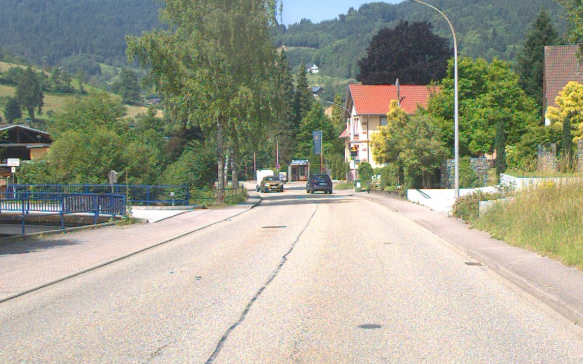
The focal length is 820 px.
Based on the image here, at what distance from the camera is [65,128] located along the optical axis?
188 feet

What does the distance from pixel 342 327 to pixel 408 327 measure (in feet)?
2.22

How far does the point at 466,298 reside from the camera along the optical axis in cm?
1035

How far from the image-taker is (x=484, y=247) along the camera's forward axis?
16.7 m

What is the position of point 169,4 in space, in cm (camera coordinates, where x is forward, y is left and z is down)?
(4430, 643, -895)

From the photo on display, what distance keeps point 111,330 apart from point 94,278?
524cm

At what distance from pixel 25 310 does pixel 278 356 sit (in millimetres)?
4665

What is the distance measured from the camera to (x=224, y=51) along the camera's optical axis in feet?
142

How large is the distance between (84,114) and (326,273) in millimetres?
45658

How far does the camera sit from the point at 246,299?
10453 mm

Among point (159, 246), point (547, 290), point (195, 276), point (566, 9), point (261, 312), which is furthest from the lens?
point (566, 9)

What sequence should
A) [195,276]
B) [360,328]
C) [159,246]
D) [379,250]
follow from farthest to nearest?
[159,246] → [379,250] → [195,276] → [360,328]

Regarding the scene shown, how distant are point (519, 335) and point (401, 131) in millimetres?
43910

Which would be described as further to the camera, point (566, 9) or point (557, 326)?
point (566, 9)

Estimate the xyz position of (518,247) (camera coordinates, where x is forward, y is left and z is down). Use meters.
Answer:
(15.76, -4.43, 1.24)

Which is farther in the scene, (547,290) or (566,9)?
(566,9)

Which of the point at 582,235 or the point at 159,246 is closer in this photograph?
the point at 582,235

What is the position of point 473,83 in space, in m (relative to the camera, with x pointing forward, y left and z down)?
(56.26, -12.64, -6.58)

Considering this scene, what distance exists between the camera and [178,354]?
23.9ft

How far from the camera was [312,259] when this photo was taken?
15.4 metres

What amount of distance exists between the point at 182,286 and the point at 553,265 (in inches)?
226

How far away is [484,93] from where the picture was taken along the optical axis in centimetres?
5597

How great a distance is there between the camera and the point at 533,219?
16666mm
